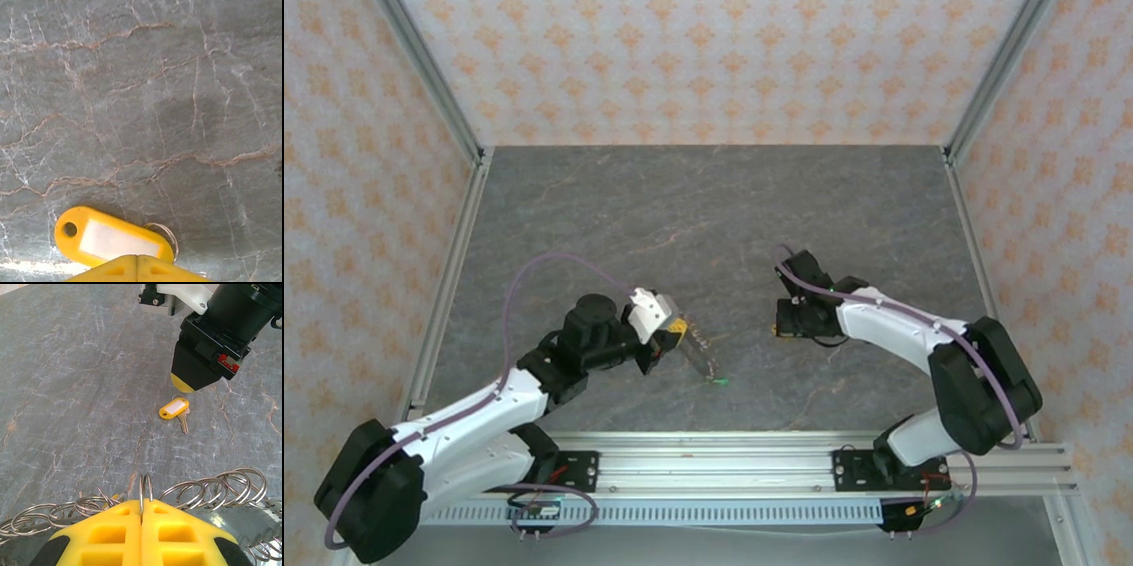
[request] The yellow key at (113, 241) is to the right of the end effector, true?
[reply] no
[request] From the fingertips, how far forward (along the gripper axis) is the yellow key at (113, 241)? Give it in cm. Digits only.
[reply] 2.4
